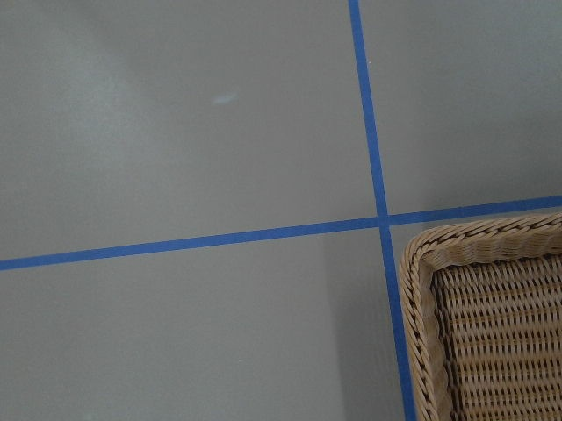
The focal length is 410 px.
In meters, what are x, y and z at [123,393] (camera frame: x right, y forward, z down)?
(-0.153, 0.396, 0.176)

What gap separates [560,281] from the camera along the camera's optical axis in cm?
35.4

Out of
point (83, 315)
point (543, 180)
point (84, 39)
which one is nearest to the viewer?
point (543, 180)

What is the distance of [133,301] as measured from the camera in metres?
0.41

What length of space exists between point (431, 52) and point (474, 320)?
0.26m

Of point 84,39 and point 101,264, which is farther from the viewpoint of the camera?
point 84,39

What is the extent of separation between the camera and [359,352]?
14.93 inches

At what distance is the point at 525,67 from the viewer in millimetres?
394

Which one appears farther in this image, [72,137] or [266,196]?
[72,137]

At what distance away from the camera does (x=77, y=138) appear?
1.414ft

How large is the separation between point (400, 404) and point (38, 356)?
1.169 feet

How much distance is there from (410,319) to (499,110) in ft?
0.74

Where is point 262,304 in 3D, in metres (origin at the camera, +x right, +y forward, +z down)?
(-0.018, 0.393, 0.089)

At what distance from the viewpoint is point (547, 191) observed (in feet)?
1.25

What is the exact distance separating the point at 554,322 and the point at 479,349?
69 mm

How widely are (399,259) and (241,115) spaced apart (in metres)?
0.21

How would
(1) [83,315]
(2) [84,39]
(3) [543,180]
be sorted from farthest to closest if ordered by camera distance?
(2) [84,39] > (1) [83,315] > (3) [543,180]

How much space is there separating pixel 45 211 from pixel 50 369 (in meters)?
0.16

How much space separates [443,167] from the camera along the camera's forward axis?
392 mm

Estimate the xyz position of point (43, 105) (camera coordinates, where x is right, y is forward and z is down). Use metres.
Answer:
(-0.256, 0.439, -0.115)

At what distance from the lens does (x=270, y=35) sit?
42.2 cm

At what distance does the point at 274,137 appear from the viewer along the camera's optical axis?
411 mm
